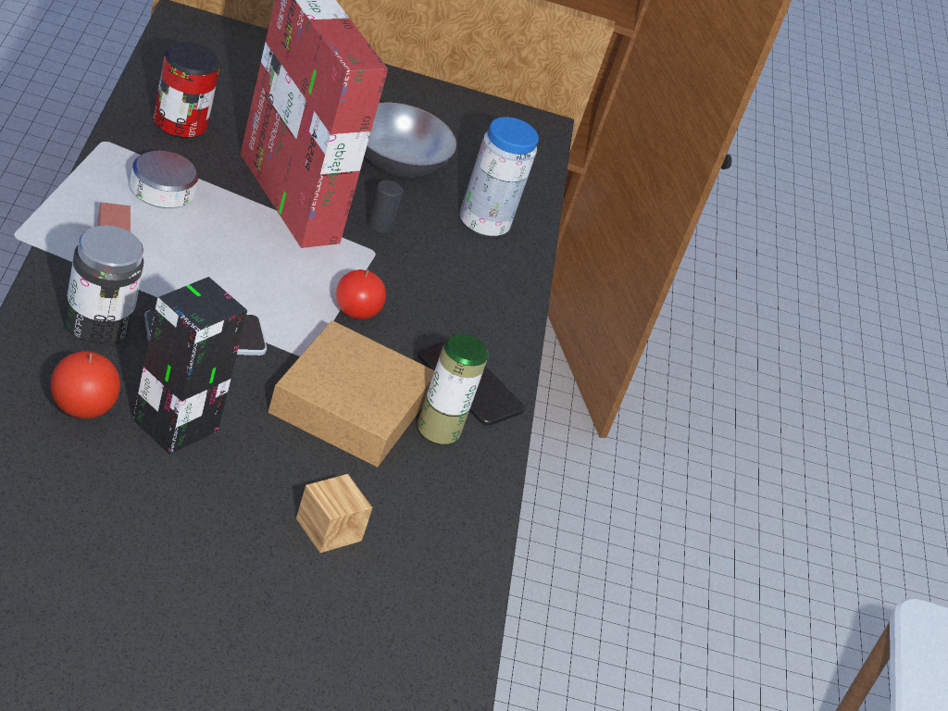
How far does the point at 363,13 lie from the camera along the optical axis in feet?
9.124

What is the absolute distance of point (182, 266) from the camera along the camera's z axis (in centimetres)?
234.2

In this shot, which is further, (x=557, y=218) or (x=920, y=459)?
(x=920, y=459)

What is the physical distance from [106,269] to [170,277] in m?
0.202

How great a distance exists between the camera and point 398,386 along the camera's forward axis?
7.244 ft

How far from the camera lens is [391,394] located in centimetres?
219.3

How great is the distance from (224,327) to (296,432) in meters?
0.208

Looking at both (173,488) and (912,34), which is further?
(912,34)

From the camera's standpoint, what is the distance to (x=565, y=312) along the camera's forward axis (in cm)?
369.8

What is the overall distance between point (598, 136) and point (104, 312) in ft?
5.253

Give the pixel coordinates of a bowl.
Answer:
(408, 141)

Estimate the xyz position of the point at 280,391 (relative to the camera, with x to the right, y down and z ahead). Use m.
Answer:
(-0.222, 0.041, 2.157)

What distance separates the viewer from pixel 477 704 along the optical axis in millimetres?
1935

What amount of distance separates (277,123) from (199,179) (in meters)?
0.134

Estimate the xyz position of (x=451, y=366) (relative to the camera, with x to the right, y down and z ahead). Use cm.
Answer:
(-2.6, 1.2, 214.2)

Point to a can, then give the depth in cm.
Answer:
[164, 179], 240.8 cm

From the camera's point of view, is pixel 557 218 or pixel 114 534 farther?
pixel 557 218

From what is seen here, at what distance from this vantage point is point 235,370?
222.3 cm

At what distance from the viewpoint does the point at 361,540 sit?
81.31 inches
